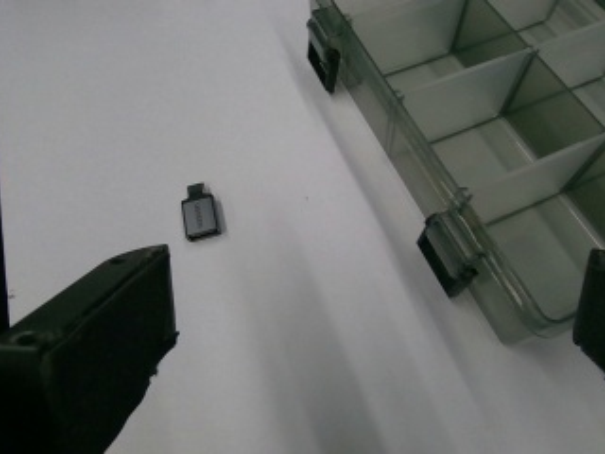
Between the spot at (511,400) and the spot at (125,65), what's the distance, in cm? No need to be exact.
Around 25cm.

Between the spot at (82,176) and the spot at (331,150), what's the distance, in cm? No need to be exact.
Around 12cm.

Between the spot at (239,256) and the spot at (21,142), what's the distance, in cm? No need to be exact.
Around 13cm.

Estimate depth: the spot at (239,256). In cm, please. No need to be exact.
Around 18cm.

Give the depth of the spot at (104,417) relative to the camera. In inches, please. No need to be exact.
Around 3in.

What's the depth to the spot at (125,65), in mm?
Around 236mm.

